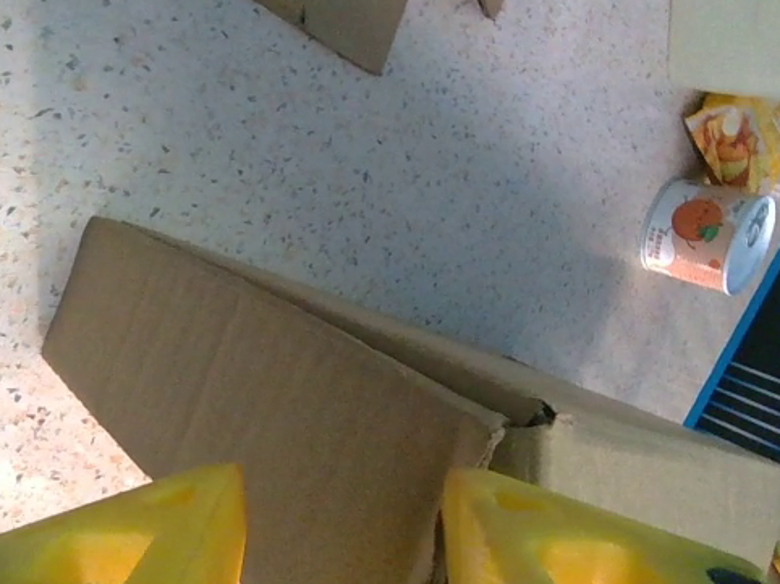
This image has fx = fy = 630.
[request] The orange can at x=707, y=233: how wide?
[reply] To grasp the orange can at x=707, y=233, the gripper must open about 0.094 m.
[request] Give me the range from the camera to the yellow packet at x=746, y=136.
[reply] Looking through the camera, the yellow packet at x=746, y=136 is about 0.465 m away.
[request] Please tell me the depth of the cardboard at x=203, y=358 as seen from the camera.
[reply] From where the picture was taken, the cardboard at x=203, y=358 is about 0.144 m away.
